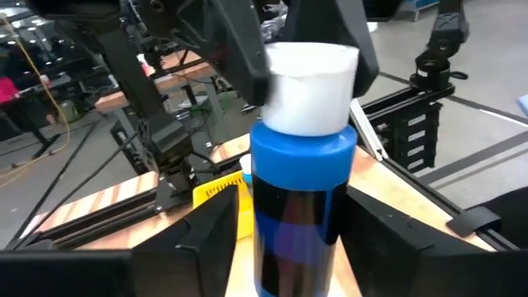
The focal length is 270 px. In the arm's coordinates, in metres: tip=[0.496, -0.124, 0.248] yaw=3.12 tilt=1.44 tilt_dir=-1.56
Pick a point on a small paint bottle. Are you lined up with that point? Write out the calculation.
Small paint bottle: at (301, 190)
Where the gripper would land if lowered straight down: (290, 197)
Gap right in the picture ≈ 0.007 m
Gap up in the picture ≈ -0.025 m (measured in the arm's xy plane; from this camera angle, the point appears above the landing spot)
Picture right, in the arm's axes = (cos(yaw), sin(yaw)) = (cos(3.12), sin(3.12)) = (-1.000, 0.022)
Picture up, in the arm's axes = (-sin(yaw), cos(yaw)) = (-0.022, -1.000)
Move = gap right · picture right + gap up · picture up = 0.007 · (-1.000, 0.022) + (-0.025) · (-0.022, -1.000) = (-0.006, 0.025) m
New position = tip + move = (0.496, -0.124) + (-0.006, 0.025) = (0.490, -0.099) m
Length of the move = √((-0.006)² + 0.025²) = 0.026 m
Lined up (within 0.02 m)? 0.026 ≥ 0.02, so no
